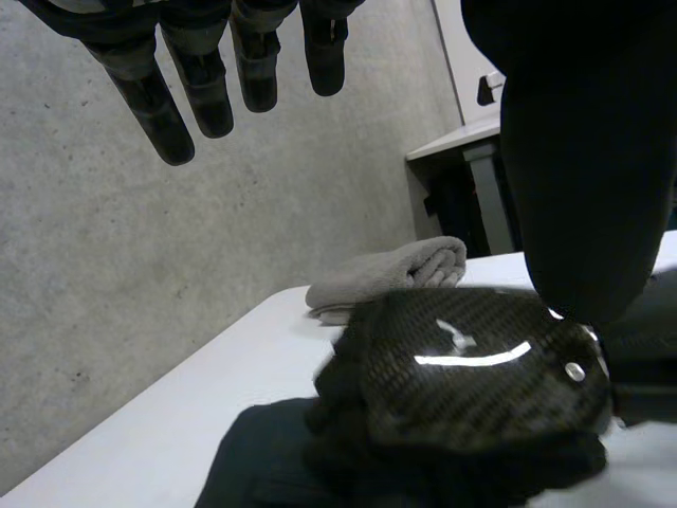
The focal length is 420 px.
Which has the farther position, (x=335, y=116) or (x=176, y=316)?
(x=335, y=116)

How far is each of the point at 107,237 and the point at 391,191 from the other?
1088mm

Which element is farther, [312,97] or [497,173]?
[497,173]

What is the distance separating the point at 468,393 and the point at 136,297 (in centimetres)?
63.9

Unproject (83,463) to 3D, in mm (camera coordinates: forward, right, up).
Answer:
(500, -312, -250)

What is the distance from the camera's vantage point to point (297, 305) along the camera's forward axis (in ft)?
2.601

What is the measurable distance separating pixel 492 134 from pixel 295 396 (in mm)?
1394

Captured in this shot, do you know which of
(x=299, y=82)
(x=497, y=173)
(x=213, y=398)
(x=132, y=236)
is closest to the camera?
(x=213, y=398)

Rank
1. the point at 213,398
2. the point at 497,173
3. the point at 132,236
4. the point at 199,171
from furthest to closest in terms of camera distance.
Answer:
the point at 497,173 → the point at 199,171 → the point at 132,236 → the point at 213,398

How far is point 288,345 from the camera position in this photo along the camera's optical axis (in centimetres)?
62.1

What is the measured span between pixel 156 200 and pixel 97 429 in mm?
371

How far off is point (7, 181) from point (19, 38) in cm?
21.1

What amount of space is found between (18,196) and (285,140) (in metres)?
0.624

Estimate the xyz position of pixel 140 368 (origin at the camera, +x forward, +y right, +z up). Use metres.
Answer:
(0.655, -0.316, -0.176)

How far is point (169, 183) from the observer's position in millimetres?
752

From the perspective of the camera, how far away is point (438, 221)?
1.944 m

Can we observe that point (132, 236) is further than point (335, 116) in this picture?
No

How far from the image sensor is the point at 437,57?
2349mm

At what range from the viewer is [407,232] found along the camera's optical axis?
162.2cm

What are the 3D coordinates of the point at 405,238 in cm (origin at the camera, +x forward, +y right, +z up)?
(159.4, 25.3, 7.3)

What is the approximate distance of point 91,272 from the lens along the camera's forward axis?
2.015ft

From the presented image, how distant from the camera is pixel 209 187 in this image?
2.719 feet

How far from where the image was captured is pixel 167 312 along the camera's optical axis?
27.95 inches
